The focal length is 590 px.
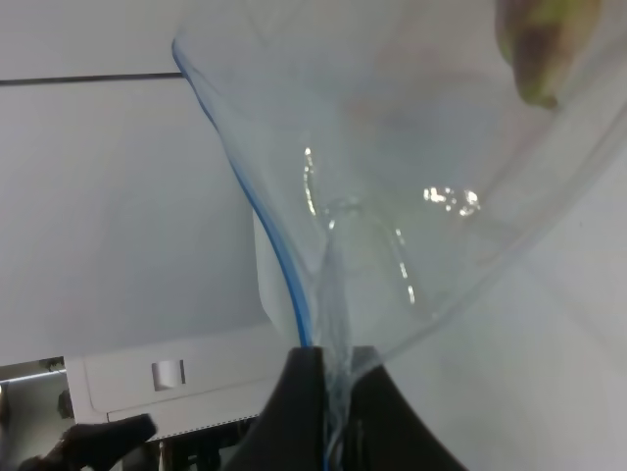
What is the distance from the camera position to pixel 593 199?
0.831ft

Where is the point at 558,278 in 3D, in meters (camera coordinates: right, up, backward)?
(0.115, -0.018, -0.277)

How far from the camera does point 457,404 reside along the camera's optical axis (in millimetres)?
377

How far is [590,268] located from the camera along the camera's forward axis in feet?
0.84

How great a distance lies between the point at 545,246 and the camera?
286mm

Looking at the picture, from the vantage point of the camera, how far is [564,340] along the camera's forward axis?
10.80 inches

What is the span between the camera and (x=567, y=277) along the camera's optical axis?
27.1 cm

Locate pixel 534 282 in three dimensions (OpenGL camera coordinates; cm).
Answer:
(11.1, -2.1, -29.5)

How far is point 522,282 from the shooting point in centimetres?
30.4

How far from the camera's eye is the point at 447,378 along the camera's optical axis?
1.259ft

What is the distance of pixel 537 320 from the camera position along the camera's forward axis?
29.4cm
